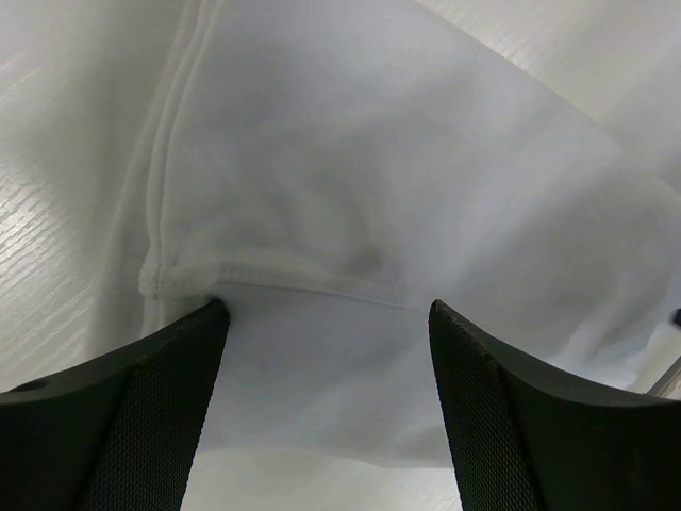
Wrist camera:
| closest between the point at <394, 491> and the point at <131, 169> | The point at <131, 169>. |
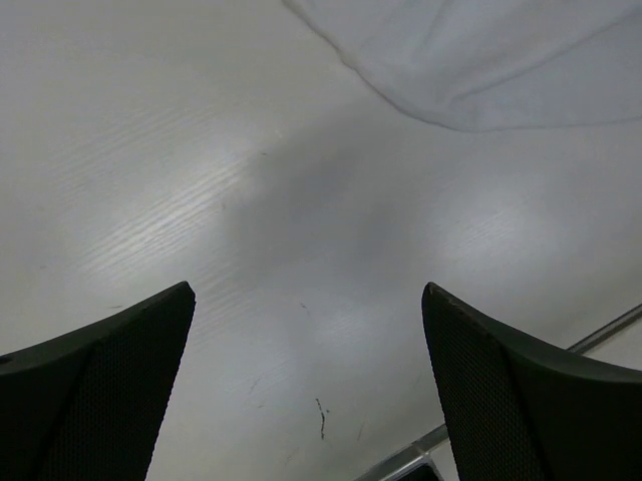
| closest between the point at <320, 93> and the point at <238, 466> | The point at <320, 93>. |
